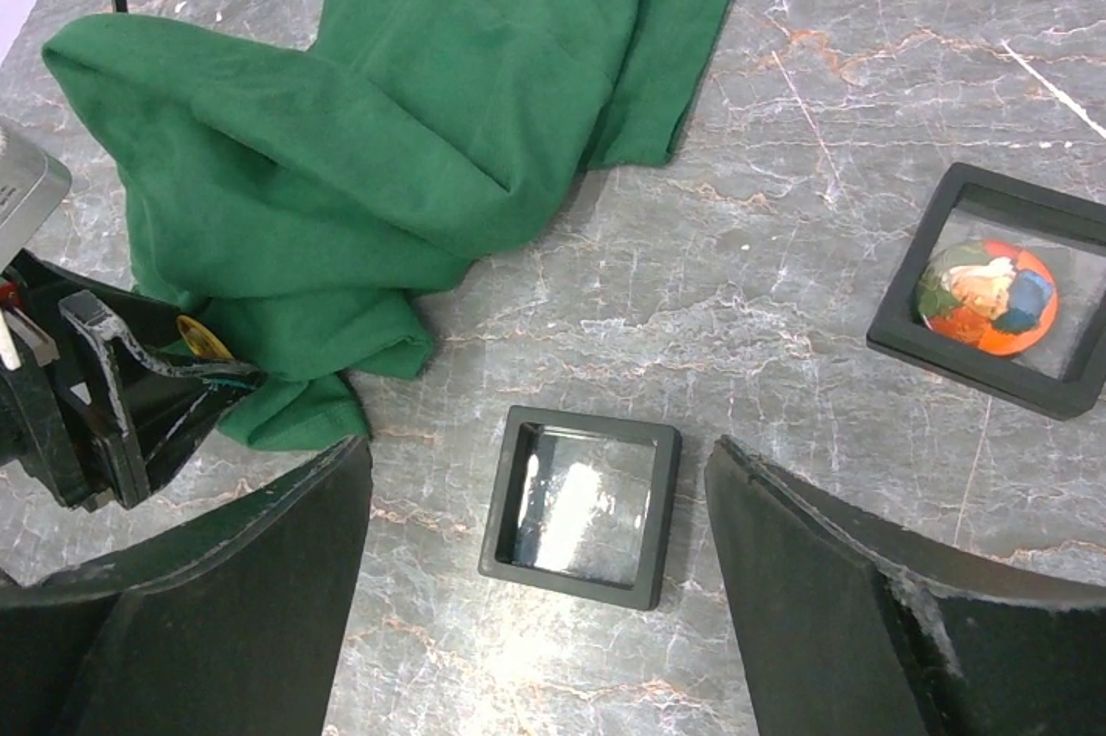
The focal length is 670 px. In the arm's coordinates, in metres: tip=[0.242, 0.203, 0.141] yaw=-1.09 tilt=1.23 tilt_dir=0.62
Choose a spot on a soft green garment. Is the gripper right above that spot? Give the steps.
Soft green garment: pixel (341, 166)
Going straight down, the gripper lands at: (647, 507)
Gap right in the picture ≈ -0.117 m
Gap up in the picture ≈ 0.144 m
Picture right, in the arm's axes = (cos(yaw), sin(yaw)) = (cos(-1.09), sin(-1.09)) = (0.462, -0.887)
Picture up, in the arm's axes = (-sin(yaw), cos(yaw)) = (0.887, 0.462)
Move = gap right × picture right + gap up × picture up = -0.117 × (0.462, -0.887) + 0.144 × (0.887, 0.462) = (0.074, 0.170) m
New position = tip + move = (0.242, 0.203) + (0.074, 0.170) = (0.316, 0.373) m
Length of the move = √(0.074² + 0.170²) = 0.185 m
Lined up (within 0.02 m)? 0.185 ≥ 0.02, so no
